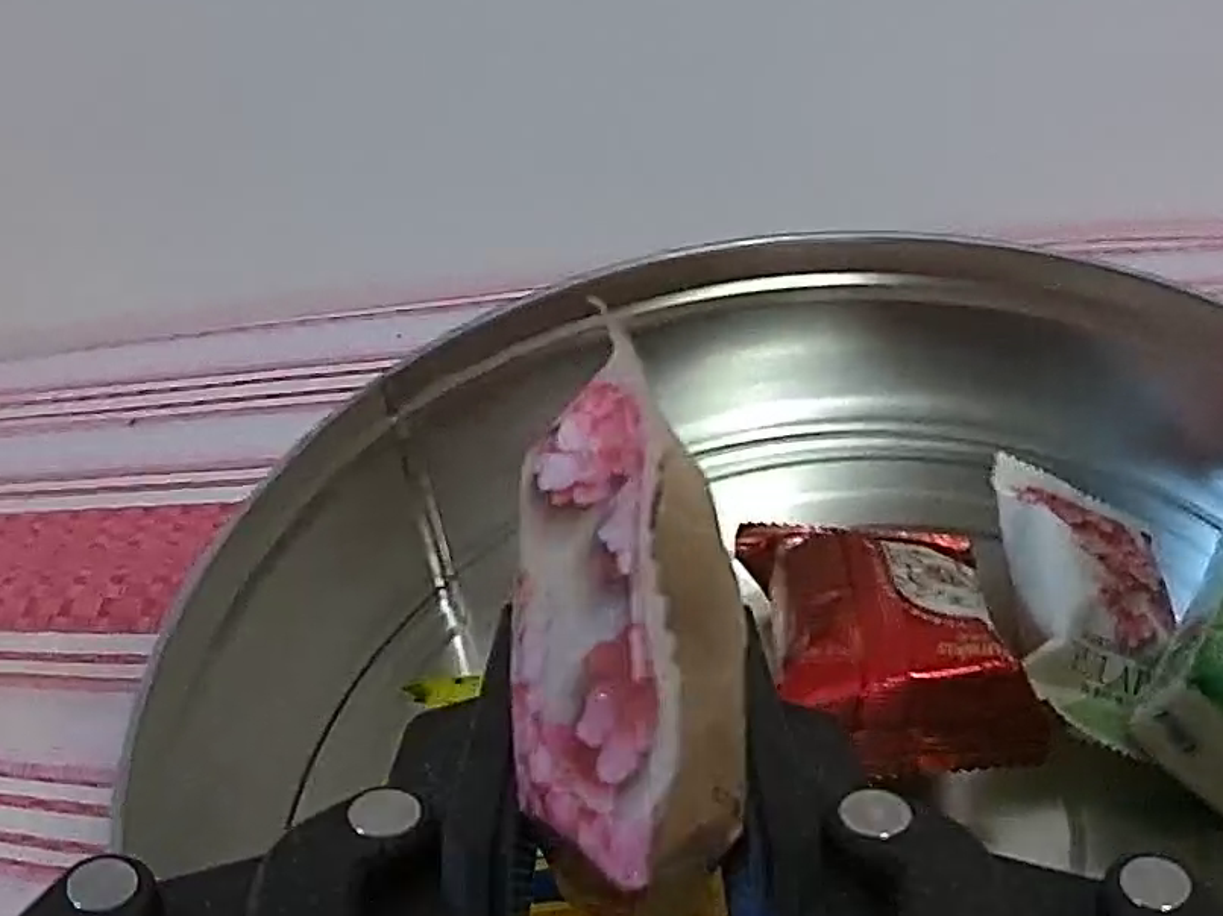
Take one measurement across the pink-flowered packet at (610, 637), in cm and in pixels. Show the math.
Real size ≈ 2.3 cm
Edges: (513, 637), (745, 637)
Size in the image = 745 − 513 = 232 px
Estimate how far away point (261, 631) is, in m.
0.160
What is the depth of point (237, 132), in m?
0.317
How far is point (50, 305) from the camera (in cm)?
34.6
